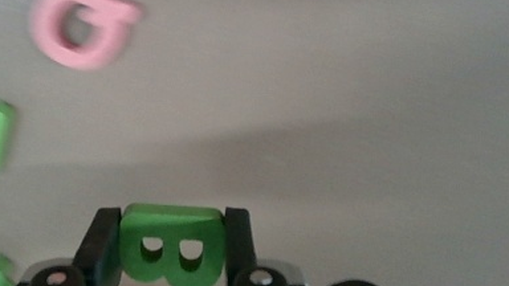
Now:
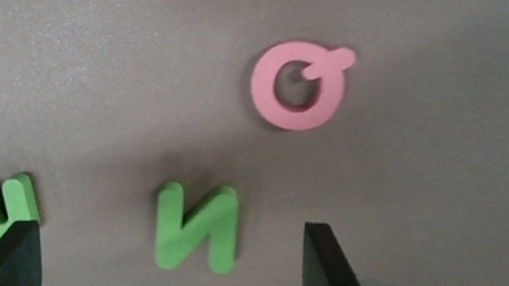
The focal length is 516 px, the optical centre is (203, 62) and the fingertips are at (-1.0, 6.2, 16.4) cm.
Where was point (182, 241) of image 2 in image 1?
out of view
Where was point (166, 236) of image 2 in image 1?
out of view
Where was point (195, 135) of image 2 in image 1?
out of view
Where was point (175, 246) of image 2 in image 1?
out of view
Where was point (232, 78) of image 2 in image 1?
[19, 5]
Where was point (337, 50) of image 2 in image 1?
[125, 5]
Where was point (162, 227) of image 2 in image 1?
out of view
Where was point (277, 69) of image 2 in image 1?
[61, 6]
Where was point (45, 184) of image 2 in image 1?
out of view
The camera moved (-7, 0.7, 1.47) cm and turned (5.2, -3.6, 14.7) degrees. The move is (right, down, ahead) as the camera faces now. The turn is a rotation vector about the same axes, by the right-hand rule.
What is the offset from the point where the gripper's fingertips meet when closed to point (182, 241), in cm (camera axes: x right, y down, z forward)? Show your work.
Same point in image 1: out of view, so can't triangulate
Depth ≈ 19.5 cm
Right of the camera = (x − centre x) × depth / focal length = (182 − 203) × 19.5 / 516 = -0.8 cm
Down from the camera = (y − centre y) × depth / focal length = (241 − 62) × 19.5 / 516 = 6.8 cm
From the fingertips = (right, down, depth) − fingertips = (-0.8, 6.8, 19.5) − (-1.0, 6.2, 16.4) = (0.2, 0.6, 3.1) cm
Would the fingertips close on that exact spot? no
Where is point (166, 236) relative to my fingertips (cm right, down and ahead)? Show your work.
Same point in image 1: out of view, so can't triangulate
Depth ≈ 19.5 cm
Right of the camera = (x − centre x) × depth / focal length = (166 − 203) × 19.5 / 516 = -1.4 cm
Down from the camera = (y − centre y) × depth / focal length = (236 − 62) × 19.5 / 516 = 6.6 cm
From the fingertips = (right, down, depth) − fingertips = (-1.4, 6.6, 19.5) − (-1.0, 6.2, 16.4) = (-0.4, 0.4, 3.1) cm
Would the fingertips close on that exact spot? no
